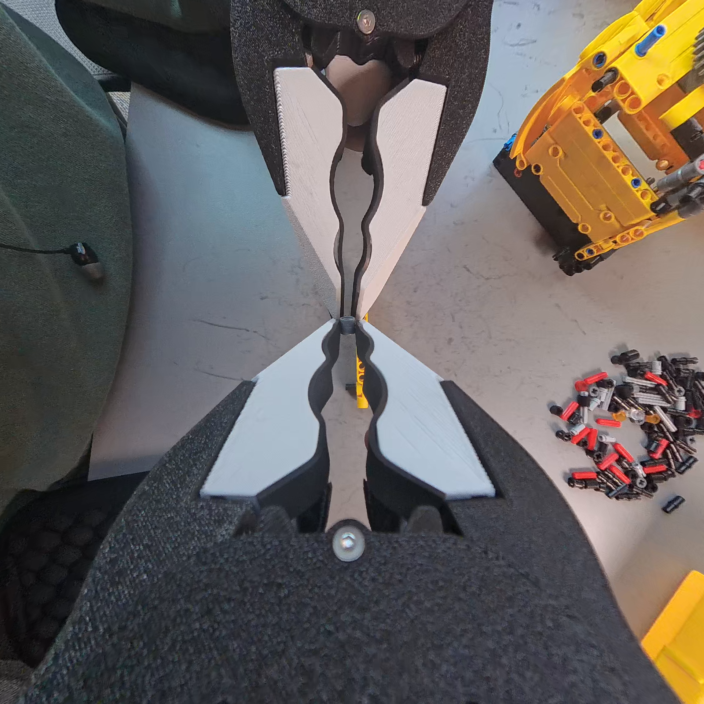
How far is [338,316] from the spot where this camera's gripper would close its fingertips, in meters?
0.008

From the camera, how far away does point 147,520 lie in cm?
5.8

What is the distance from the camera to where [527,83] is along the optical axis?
0.733ft

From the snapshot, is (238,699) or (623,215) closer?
(238,699)

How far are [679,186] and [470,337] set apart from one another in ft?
0.411

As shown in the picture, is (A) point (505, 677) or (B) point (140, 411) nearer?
(A) point (505, 677)

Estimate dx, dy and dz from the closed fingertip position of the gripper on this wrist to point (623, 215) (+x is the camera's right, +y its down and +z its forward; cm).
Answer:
(15.1, -6.1, 1.1)

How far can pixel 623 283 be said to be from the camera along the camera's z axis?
225 millimetres

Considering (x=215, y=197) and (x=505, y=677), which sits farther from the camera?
(x=215, y=197)

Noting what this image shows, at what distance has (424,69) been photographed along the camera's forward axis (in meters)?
0.108

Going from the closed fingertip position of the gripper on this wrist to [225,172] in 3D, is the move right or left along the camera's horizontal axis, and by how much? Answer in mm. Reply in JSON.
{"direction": "left", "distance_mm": 94}

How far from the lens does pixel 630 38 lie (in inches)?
4.99

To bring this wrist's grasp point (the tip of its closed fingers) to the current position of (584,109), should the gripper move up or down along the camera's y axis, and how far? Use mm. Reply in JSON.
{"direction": "up", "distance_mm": 109}

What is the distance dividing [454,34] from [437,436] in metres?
0.137

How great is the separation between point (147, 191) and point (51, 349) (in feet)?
0.430

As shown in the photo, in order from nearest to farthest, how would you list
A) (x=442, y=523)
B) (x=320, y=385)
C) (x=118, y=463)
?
1. (x=442, y=523)
2. (x=320, y=385)
3. (x=118, y=463)

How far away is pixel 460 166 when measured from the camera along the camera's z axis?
22.3 cm

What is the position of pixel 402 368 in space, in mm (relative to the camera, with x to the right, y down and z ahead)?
(17, 6, 102)

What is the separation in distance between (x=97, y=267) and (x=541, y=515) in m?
0.247

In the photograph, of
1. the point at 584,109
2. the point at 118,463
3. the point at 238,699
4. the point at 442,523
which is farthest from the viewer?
the point at 118,463

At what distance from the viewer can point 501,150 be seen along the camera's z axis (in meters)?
0.210

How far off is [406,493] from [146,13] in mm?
321

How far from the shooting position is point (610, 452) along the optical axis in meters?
0.224

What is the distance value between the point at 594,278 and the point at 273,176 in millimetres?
241

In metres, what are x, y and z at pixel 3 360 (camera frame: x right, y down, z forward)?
(-0.175, 0.004, 0.148)

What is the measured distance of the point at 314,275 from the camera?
145 mm

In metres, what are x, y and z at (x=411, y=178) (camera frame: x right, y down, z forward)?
(0.025, -0.072, 0.122)
